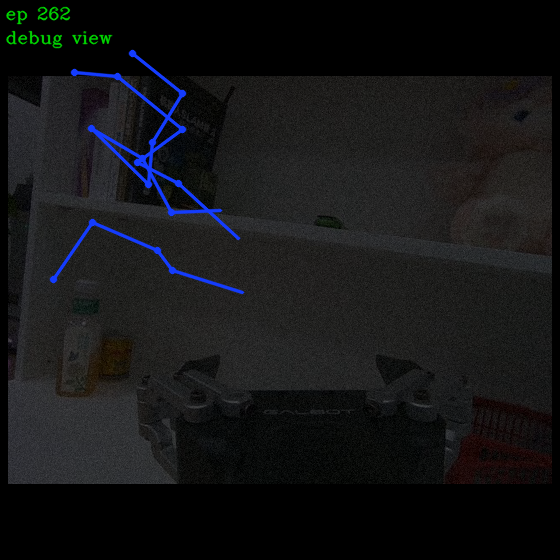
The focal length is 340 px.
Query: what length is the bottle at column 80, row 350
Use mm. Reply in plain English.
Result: Lengthwise, the bottle at column 80, row 350 comes in at around 204 mm.
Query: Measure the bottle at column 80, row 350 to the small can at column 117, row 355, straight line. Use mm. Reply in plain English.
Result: The distance from the bottle at column 80, row 350 to the small can at column 117, row 355 is 90 mm.
